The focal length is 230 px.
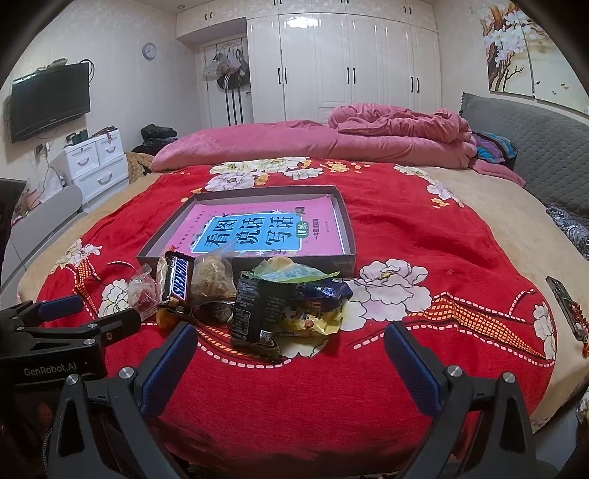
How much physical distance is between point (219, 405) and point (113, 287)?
9.14 inches

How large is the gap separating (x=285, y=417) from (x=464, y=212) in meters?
0.46

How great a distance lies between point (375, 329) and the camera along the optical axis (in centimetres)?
19.3

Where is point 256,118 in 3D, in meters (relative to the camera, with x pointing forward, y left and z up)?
(2.379, 0.435, 1.723)

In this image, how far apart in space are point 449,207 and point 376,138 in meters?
0.49

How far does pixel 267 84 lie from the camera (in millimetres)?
2102

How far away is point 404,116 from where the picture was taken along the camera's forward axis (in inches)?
30.97

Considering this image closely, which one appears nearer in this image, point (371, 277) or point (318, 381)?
point (318, 381)

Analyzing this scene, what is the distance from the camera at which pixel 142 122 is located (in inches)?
67.61

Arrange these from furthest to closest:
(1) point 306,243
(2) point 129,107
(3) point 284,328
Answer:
(2) point 129,107, (1) point 306,243, (3) point 284,328

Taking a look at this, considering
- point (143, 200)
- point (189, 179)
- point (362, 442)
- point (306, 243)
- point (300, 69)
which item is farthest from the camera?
point (300, 69)

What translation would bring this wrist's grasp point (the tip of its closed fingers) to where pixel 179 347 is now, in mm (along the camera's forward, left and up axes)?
(-42, 51, -3)

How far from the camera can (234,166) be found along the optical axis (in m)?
0.67

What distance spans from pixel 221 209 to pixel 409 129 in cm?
85.2

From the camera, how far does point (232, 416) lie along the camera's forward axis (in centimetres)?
14.3

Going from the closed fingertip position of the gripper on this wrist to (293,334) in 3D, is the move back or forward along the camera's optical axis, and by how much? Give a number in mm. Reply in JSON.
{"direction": "forward", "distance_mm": 67}

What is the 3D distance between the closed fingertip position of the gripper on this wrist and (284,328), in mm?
75

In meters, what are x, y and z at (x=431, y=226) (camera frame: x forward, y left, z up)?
(0.319, -0.230, 0.053)

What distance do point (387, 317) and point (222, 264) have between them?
0.18 metres

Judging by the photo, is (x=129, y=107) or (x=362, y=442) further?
(x=129, y=107)

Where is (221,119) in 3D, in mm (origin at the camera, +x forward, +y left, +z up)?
(2926, 1107, 2153)

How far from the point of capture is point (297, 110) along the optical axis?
7.485ft

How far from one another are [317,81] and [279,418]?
289.3cm

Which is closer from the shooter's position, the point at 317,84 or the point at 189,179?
the point at 189,179

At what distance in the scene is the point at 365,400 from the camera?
0.480ft

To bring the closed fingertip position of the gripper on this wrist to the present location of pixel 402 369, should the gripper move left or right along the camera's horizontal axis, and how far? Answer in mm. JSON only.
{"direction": "right", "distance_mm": 50}

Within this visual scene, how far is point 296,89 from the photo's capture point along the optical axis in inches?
83.41
